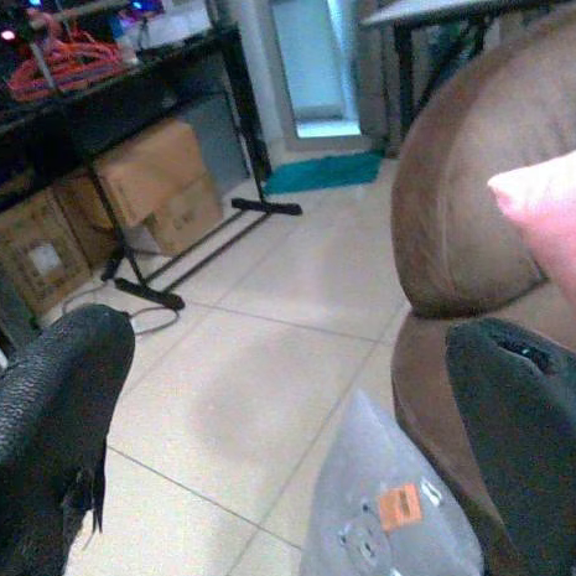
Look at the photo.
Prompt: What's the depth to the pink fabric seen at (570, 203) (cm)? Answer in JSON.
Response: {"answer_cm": 39.1}

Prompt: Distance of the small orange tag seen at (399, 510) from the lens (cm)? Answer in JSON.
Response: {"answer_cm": 54.9}

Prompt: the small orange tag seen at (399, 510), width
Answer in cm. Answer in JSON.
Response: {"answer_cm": 4.7}

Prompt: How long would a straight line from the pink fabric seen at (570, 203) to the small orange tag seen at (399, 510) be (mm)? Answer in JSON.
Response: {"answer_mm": 353}

